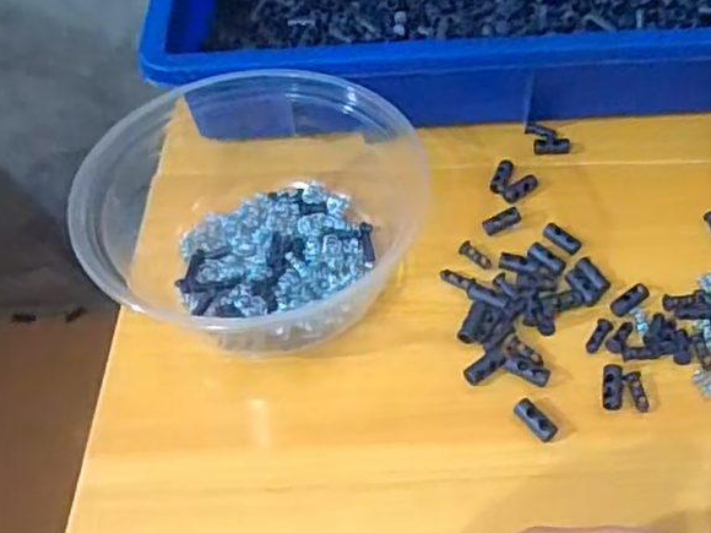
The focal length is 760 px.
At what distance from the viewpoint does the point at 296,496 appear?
0.990 feet

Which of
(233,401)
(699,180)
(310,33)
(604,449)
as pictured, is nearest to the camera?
(604,449)

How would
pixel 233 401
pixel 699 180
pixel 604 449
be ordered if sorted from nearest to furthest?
pixel 604 449, pixel 233 401, pixel 699 180

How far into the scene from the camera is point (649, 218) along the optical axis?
0.357 m

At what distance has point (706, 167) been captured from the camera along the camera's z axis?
14.75 inches

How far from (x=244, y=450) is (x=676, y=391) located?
0.177 metres

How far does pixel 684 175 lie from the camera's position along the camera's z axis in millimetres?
373

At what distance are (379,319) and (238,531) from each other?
0.103m

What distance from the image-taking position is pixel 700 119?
1.302 ft

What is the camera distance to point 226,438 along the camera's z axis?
31.3cm

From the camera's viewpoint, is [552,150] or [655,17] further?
[655,17]

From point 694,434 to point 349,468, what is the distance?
0.455ft

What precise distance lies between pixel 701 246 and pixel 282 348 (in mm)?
201

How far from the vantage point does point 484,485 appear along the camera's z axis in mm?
290

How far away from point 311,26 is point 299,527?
267 millimetres

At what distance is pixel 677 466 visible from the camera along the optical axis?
281 mm

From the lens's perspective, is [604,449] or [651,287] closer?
[604,449]

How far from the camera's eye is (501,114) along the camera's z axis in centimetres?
40.2

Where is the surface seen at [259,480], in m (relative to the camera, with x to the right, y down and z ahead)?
(-0.037, 0.085, 0.305)

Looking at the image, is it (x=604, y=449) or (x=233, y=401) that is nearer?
(x=604, y=449)

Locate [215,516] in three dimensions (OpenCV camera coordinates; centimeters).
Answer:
(-5.2, 9.5, 29.6)

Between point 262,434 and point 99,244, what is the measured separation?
0.097m

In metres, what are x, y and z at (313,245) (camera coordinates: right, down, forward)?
(-0.018, -0.009, 0.349)
